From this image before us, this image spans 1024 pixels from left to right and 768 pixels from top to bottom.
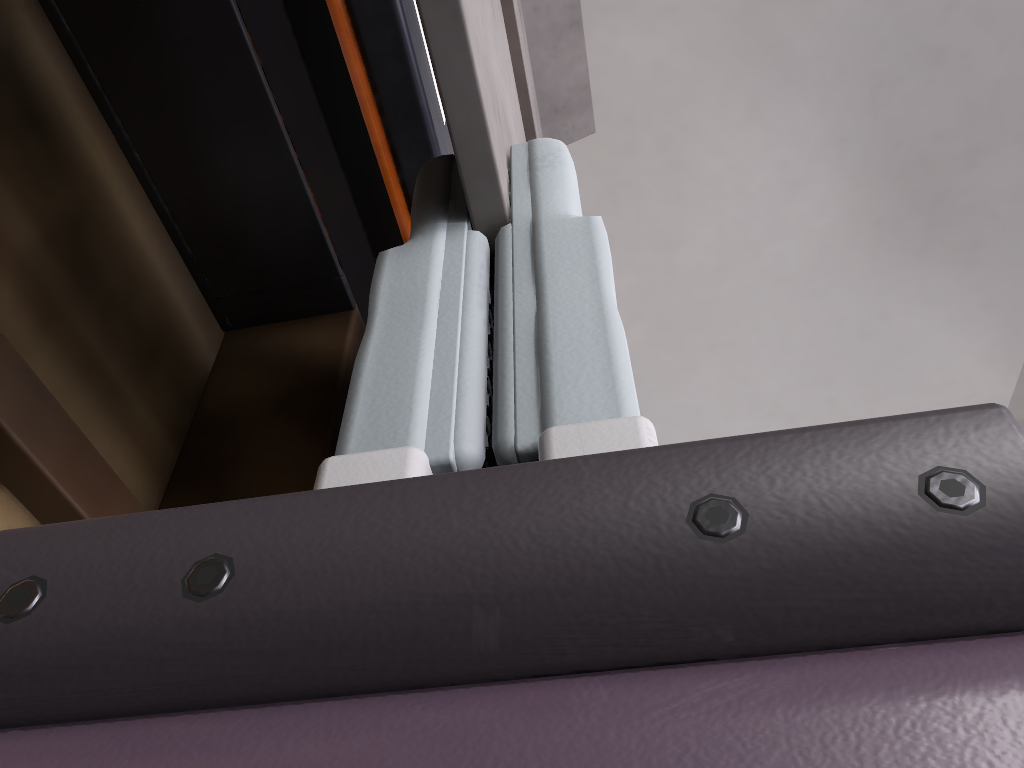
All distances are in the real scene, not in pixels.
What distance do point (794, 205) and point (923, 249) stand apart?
16.8cm

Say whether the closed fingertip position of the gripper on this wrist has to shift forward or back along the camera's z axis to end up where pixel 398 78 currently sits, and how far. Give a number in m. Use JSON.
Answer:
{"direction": "forward", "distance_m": 0.067}

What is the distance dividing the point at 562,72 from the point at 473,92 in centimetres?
31.7

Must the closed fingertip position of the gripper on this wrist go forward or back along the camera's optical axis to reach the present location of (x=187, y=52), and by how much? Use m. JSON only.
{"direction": "forward", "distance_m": 0.056}

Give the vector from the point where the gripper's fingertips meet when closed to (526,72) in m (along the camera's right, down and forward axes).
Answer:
(0.007, -0.089, 0.153)

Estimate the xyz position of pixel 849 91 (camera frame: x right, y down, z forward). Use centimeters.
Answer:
(31.9, -27.7, 73.5)

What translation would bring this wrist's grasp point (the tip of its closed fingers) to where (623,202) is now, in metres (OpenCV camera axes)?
(0.117, -0.156, 0.657)

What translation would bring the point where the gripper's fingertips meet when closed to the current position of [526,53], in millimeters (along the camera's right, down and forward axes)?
(8, -112, 190)

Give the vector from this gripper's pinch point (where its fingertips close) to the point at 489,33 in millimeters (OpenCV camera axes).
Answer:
(-3, -30, -11)

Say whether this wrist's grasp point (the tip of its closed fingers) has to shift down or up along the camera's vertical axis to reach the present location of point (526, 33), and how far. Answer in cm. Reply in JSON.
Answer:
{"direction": "up", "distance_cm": 13.8}

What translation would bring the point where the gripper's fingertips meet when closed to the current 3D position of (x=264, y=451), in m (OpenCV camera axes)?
(-0.069, 0.052, 0.071)

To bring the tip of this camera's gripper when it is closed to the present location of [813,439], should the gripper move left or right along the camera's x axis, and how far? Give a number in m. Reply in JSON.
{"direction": "right", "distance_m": 0.027}

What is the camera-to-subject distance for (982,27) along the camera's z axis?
0.699 m

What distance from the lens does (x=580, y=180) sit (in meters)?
0.788

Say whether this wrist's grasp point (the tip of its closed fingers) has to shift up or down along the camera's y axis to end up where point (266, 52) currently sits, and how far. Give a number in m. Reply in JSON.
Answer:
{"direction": "up", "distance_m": 0.026}

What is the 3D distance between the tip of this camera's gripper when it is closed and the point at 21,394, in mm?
102

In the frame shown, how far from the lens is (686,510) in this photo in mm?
63

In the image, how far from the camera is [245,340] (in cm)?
26.3

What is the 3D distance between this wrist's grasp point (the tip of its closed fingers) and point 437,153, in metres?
0.094

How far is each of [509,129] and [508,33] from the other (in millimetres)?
156
